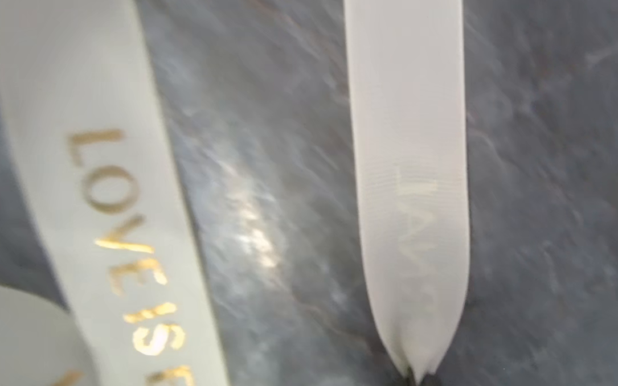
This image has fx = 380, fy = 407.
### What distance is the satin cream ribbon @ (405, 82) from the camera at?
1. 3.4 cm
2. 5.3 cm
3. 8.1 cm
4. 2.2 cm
3.

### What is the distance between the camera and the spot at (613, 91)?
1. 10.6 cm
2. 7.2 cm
2.

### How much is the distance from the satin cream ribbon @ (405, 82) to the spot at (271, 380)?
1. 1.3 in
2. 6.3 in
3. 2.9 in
3.

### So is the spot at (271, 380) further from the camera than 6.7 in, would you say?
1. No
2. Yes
1.

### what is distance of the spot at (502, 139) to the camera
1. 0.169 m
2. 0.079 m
2.

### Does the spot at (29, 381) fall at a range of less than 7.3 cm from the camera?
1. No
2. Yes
1.

